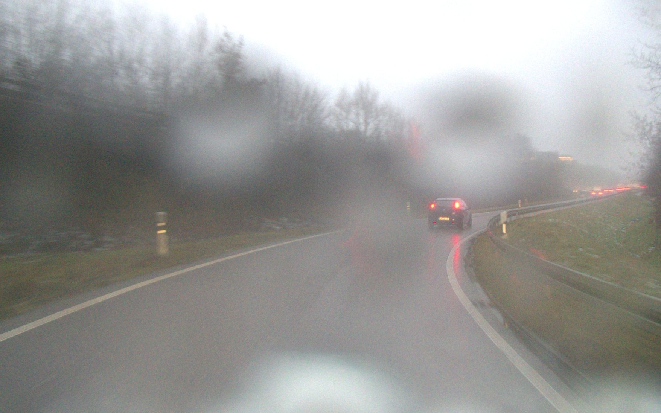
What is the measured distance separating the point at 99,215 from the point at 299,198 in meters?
19.2

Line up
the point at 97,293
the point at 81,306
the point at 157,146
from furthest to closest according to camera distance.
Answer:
the point at 157,146
the point at 97,293
the point at 81,306

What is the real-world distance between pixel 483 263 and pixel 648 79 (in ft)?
56.8

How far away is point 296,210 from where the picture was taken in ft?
122

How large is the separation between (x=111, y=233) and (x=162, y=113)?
33.1 feet

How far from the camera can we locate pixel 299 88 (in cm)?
4162

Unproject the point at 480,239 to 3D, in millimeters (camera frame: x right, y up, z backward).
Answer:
(3129, -658, -12657)

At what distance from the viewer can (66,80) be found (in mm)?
19962

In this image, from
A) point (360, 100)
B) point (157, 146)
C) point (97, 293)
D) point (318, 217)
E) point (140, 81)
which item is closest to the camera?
point (97, 293)

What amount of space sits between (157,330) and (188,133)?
22.6 m

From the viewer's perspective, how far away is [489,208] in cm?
1269

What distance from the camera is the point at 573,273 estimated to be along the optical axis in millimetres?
9785

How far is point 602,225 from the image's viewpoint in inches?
1574

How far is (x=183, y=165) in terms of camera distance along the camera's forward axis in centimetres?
2765

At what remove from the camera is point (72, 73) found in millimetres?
20030

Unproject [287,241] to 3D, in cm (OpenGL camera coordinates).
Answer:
(-132, -103, -1852)

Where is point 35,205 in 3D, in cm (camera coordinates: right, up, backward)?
(-908, 4, -1867)

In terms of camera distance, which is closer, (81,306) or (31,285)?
(81,306)

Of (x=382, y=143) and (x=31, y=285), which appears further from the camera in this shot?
(x=382, y=143)

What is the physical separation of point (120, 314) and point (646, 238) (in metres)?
30.0

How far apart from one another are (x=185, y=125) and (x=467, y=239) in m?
19.8

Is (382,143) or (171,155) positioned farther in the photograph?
(382,143)

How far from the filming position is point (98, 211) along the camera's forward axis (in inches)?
841
